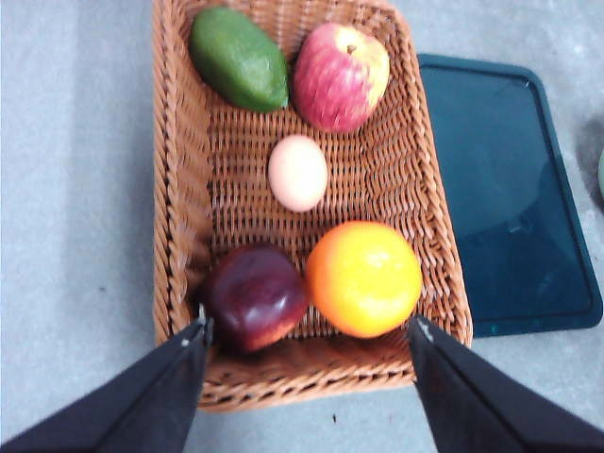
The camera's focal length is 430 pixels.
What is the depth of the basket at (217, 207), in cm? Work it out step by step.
True size: about 19.5 cm
Edge pixels: (155, 172), (438, 172)
Size in pixels = 438 - 155 = 283 px
Distance from the camera = focal length * true size / size in pixels = 430 * 19.5 / 283 = 29.6 cm
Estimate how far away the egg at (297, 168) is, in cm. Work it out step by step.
True size: about 5.6 cm
Edge pixels: (297, 135), (297, 211)
Size in pixels = 211 - 135 = 76 px
Distance from the camera = focal length * true size / size in pixels = 430 * 5.6 / 76 = 31.7 cm
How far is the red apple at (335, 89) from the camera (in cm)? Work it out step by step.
True size: about 7.7 cm
Edge pixels: (322, 129), (356, 29)
Size in pixels = sqrt((356 - 322)^2 + (129 - 29)^2) = 106 px
Distance from the camera = focal length * true size / size in pixels = 430 * 7.7 / 106 = 31.2 cm
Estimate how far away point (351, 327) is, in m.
0.273
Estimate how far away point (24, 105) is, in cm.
31.0
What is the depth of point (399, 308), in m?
0.271
